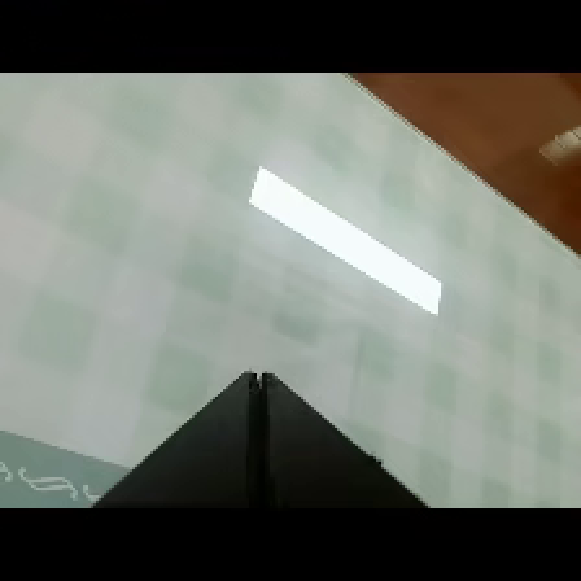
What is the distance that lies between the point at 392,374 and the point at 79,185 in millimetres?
274

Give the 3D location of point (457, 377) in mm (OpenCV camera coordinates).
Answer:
(161, 66, 538)

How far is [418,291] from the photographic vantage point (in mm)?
539

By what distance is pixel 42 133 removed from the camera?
37.5 cm

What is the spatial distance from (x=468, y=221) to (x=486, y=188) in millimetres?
59

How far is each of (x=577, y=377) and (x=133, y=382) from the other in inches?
19.30

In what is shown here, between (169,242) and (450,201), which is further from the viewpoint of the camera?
(450,201)

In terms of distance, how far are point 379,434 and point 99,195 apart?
26.3 centimetres

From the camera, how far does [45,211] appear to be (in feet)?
1.190

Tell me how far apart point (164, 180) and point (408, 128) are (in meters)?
0.278

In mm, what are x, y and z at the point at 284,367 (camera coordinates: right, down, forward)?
(9, 46, 432)

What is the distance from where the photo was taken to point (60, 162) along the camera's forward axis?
377mm

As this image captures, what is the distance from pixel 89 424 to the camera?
0.345m

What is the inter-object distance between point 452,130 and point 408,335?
0.223m

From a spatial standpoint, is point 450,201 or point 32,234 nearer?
point 32,234

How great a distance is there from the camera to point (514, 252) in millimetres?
643

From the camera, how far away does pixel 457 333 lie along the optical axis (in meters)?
0.555

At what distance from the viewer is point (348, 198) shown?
51.8cm

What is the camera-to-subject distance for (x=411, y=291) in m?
0.533

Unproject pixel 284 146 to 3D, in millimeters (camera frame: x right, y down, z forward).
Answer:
(10, -121, 490)

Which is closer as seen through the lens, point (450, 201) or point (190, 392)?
point (190, 392)
